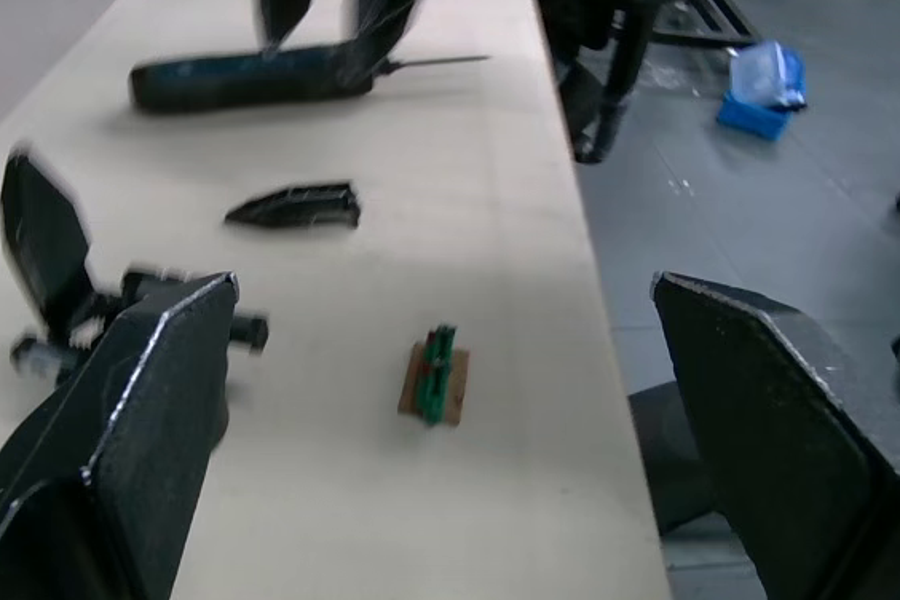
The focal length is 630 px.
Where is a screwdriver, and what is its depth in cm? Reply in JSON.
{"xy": [208, 83], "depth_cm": 42.7}
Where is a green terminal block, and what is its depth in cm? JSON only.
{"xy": [438, 355], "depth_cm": 28.2}
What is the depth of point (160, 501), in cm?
7.0
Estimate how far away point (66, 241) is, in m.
0.208
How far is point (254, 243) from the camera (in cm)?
34.7
